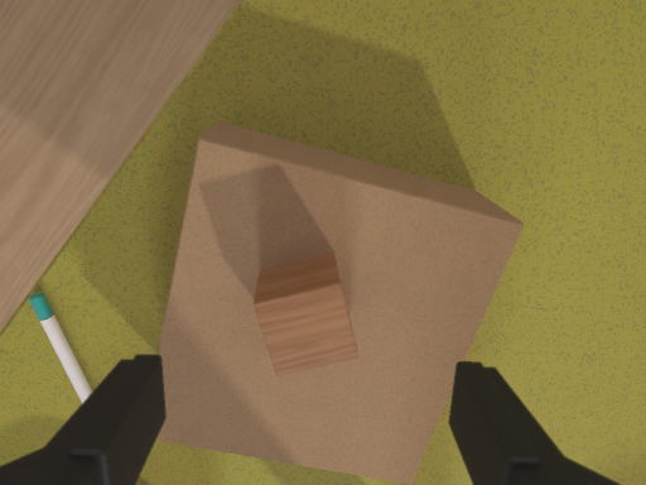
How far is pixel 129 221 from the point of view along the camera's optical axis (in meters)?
0.257

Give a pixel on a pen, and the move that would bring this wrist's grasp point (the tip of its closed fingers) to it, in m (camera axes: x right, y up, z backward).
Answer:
[61, 345], offset (-0.145, -0.027, -0.169)

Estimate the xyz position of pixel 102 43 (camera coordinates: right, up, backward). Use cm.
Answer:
(-44.0, 39.7, -95.9)

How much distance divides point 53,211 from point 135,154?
96.8cm

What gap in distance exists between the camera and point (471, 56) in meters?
0.237

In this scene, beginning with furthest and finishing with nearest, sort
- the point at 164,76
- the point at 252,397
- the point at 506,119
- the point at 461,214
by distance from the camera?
the point at 164,76
the point at 506,119
the point at 252,397
the point at 461,214

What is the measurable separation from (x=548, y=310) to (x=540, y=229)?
53mm

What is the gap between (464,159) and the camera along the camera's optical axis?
10.03 inches

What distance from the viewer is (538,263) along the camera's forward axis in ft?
0.912

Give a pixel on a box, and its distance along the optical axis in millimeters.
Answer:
(394, 284), 212 millimeters

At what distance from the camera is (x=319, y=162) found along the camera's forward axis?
0.209 metres

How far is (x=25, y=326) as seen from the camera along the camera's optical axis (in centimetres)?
27.4

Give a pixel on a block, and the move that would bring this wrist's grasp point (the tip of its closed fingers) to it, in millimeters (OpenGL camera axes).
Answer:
(304, 315), offset (-4, 5, -75)

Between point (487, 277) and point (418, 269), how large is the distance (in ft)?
0.104

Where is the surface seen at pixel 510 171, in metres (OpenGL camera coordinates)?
(0.101, 0.038, -0.258)

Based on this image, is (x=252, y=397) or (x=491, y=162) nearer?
(x=252, y=397)

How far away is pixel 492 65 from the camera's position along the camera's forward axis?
239 millimetres

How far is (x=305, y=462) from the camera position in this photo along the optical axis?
9.60 inches

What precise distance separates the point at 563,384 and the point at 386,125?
0.668 feet

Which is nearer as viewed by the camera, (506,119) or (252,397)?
(252,397)
